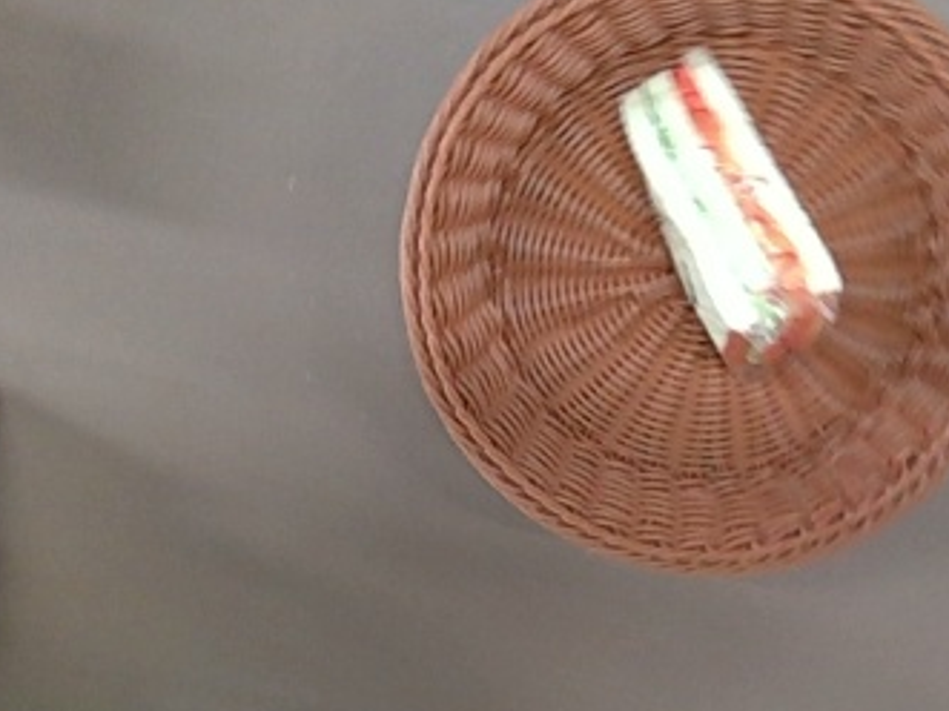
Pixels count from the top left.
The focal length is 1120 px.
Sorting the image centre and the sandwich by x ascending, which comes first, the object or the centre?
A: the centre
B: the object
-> A
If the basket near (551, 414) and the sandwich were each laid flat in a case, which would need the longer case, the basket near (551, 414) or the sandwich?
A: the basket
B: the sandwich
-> A
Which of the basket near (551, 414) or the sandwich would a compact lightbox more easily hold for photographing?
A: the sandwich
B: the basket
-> A
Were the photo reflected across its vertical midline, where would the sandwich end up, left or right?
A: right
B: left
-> B
